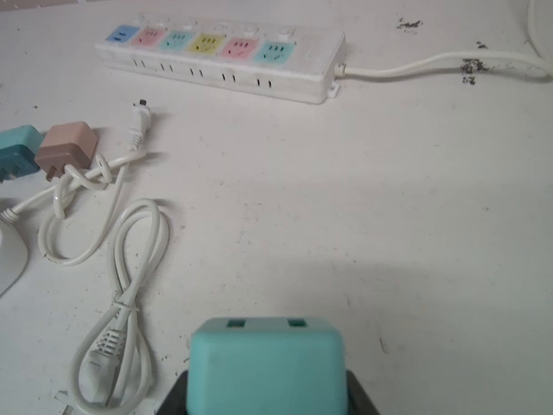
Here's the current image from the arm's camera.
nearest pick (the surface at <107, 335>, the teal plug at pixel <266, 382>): The teal plug at pixel <266, 382>
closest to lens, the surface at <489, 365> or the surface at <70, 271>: The surface at <489, 365>
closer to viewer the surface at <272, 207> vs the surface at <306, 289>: The surface at <306, 289>
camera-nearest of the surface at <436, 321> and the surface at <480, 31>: The surface at <436, 321>
